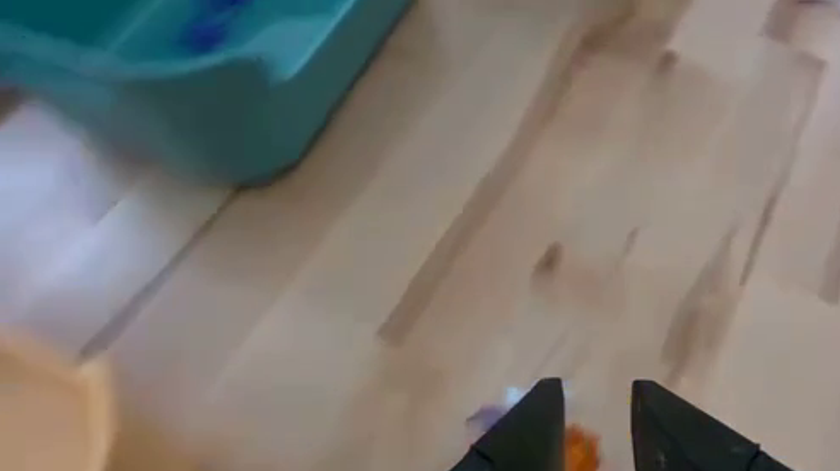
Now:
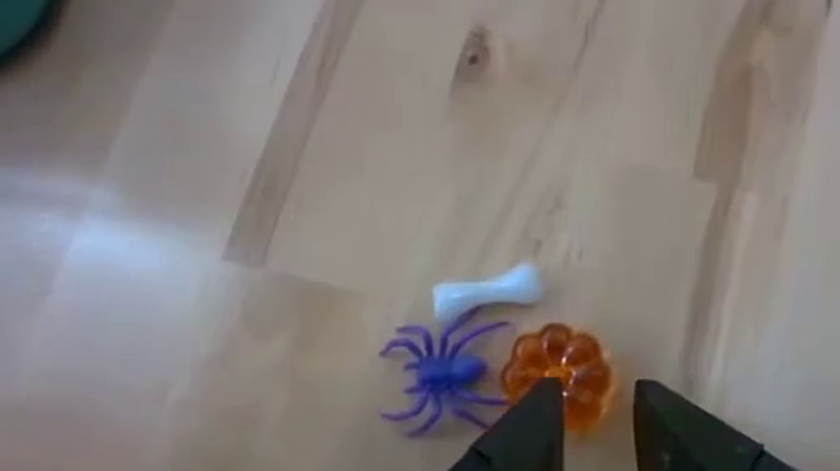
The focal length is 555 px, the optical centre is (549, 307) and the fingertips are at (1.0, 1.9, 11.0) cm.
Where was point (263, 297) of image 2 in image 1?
[396, 366]
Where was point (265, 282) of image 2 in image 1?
[398, 357]
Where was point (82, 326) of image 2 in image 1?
[269, 361]
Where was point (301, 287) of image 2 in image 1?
[421, 366]
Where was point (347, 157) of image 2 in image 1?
[463, 299]
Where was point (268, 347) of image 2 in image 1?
[394, 399]
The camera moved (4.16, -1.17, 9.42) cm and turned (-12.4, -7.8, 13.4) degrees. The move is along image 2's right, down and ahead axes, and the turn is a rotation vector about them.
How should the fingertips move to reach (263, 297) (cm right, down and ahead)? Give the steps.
Match in image 1: (396, 366)
Lens distortion: small
Corrected for the turn = (396, 366) rotated by (12.4, 7.8, -13.4) degrees = (478, 271)
Parallax in x = 478 - 263 = 215 px
Pixels from centre = 478 - 549 = -71 px
Depth = (focal length × move right - pixels from centre × move ahead) / parallax = (555 × 4.16 - (-71) × 9.42) / 215 = (2308.8 - (-668.82)) / 215 = 2977.62 / 215 = 13.8 cm
Right of the camera = (x - centre x) × depth / focal length = (263 - 549) × 13.8 / 555 = -7.1 cm
Down from the camera = (y - centre y) × depth / focal length = (297 - 307) × 13.8 / 555 = -0.2 cm
From the fingertips = (right, down, depth) - fingertips = (-7.1, -0.2, 13.8) - (1.0, 1.9, 11.0) = (-8.1, -2.1, 2.8) cm
Between the fingers? no
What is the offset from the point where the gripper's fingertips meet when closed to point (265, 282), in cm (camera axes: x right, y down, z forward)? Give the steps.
Match in image 1: (398, 357)
Lens distortion: small
Corrected for the turn = (398, 357) rotated by (12.4, 7.8, -13.4) degrees = (478, 262)
Parallax in x = 478 - 265 = 213 px
Pixels from centre = 478 - 549 = -71 px
Depth = (focal length × move right - pixels from centre × move ahead) / parallax = (555 × 4.16 - (-71) × 9.42) / 213 = (2308.8 - (-668.82)) / 213 = 2977.62 / 213 = 14.0 cm
Right of the camera = (x - centre x) × depth / focal length = (265 - 549) × 14.0 / 555 = -7.2 cm
Down from the camera = (y - centre y) × depth / focal length = (282 - 307) × 14.0 / 555 = -0.6 cm
From the fingertips = (right, down, depth) - fingertips = (-7.2, -0.6, 14.0) - (1.0, 1.9, 11.0) = (-8.2, -2.5, 3.0) cm
Between the fingers? no
